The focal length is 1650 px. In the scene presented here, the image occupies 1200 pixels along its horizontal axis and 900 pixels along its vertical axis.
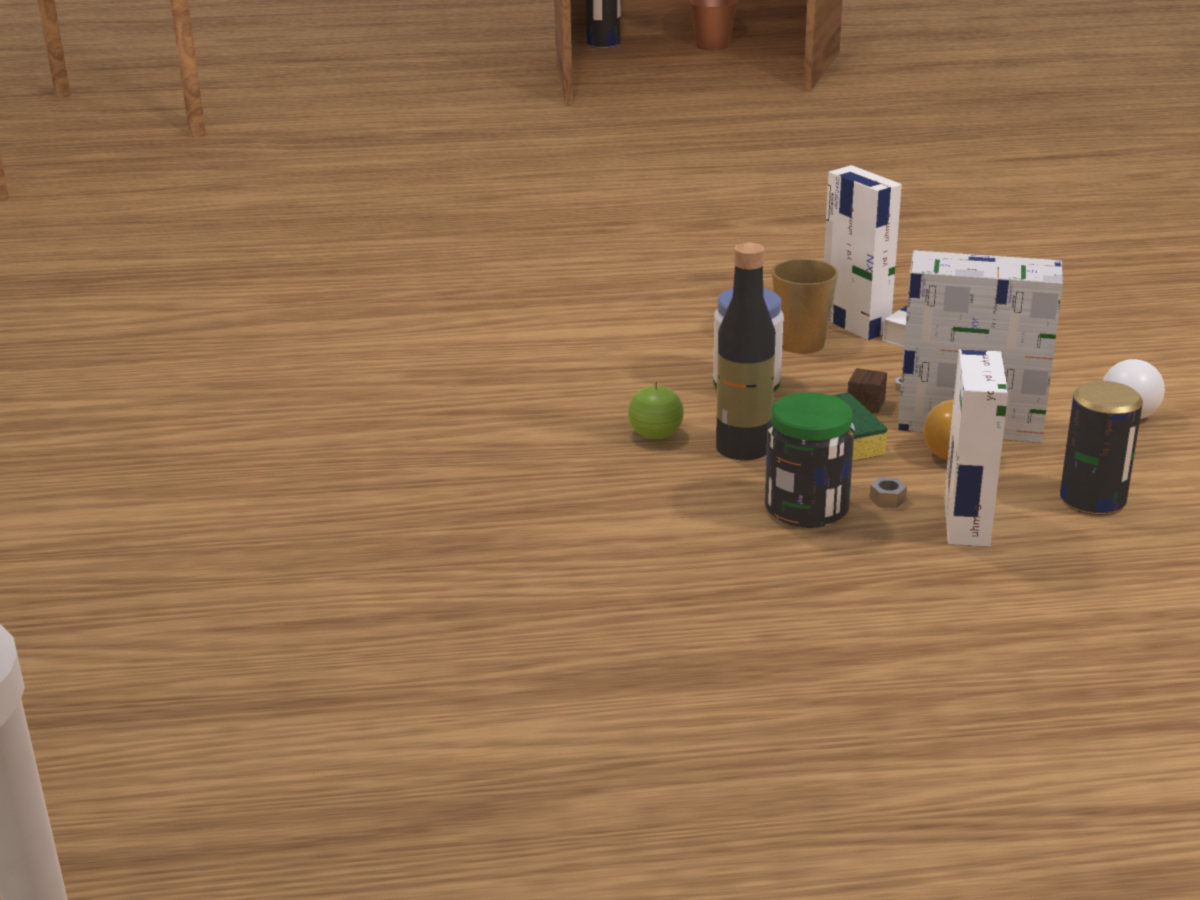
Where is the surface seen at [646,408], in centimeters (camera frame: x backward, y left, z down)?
(-177.9, -5.0, -4.5)

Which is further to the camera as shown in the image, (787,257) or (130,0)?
(130,0)

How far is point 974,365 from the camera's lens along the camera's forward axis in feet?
5.176

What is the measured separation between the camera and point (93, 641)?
4.901ft

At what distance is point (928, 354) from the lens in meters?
1.769

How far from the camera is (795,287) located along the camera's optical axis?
6.378ft

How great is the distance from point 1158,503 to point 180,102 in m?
1.942

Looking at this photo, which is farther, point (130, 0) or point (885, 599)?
point (130, 0)

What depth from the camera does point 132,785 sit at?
1.319 metres

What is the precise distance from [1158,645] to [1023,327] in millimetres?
407

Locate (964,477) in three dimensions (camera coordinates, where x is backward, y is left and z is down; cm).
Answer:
(-157.6, -34.8, 2.6)

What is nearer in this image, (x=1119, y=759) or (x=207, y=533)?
(x=1119, y=759)

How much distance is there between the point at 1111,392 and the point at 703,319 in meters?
0.603

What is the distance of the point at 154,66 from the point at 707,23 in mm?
1054

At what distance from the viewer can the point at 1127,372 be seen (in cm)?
180.0

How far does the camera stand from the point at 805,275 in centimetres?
201.2

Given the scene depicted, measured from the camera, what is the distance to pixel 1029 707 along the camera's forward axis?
4.555 feet

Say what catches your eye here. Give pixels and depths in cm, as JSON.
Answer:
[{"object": "cup", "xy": [804, 302], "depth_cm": 195.3}, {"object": "bottle", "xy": [745, 362], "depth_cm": 171.1}]
